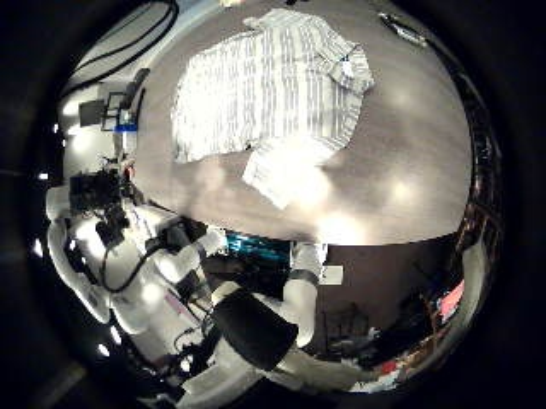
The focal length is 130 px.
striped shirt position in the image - column 273, row 86
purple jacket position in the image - Not in the image.
